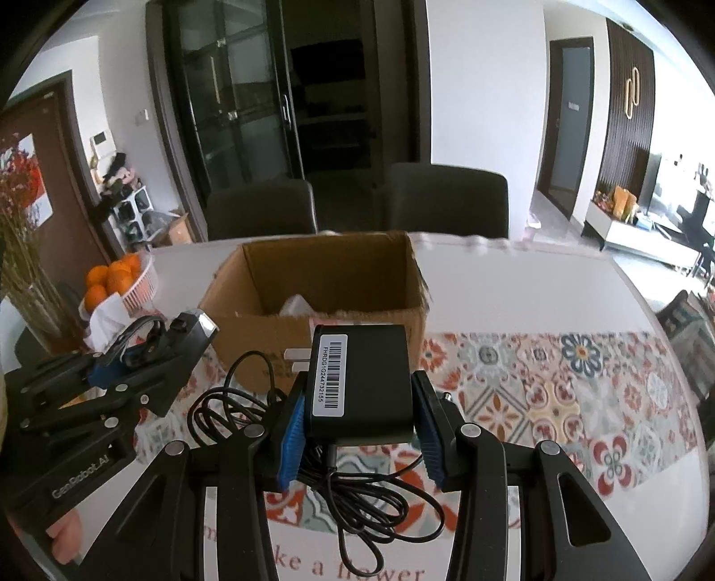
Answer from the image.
Please tell me whether the cardboard box at <351, 277> or the black power adapter is farther from the camera.
The cardboard box
In the real world, how wide is the black power adapter?
1.6 inches
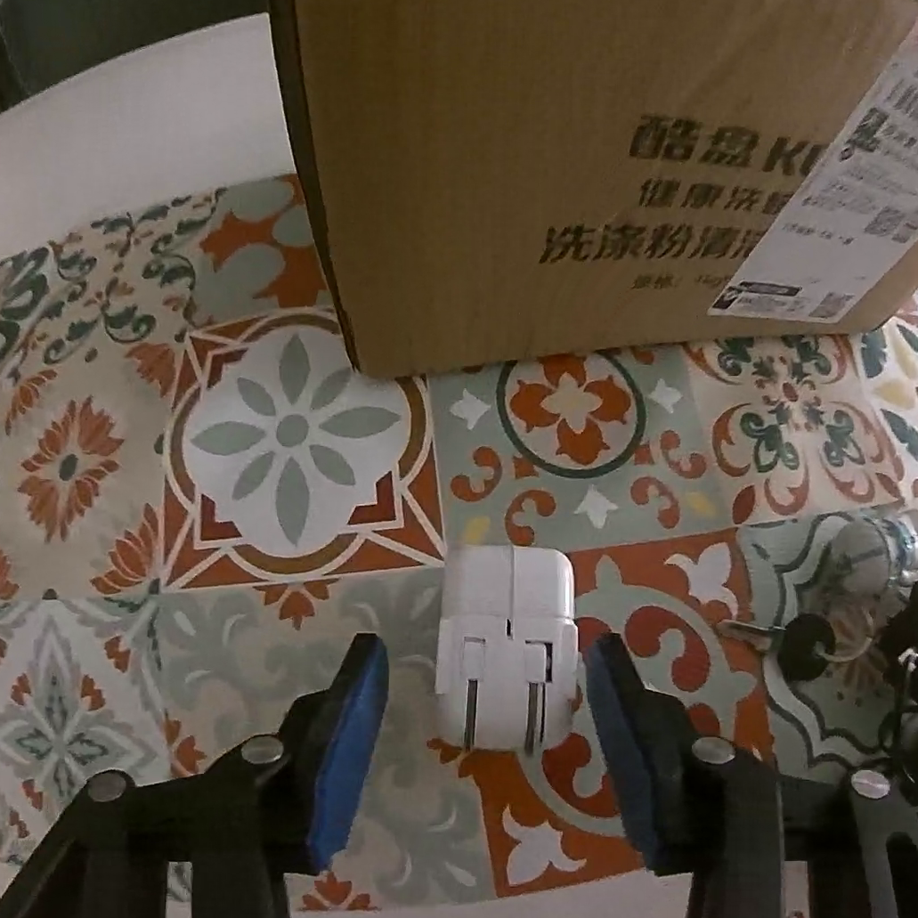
In the real world, how wide is the white plug?
1.2 inches
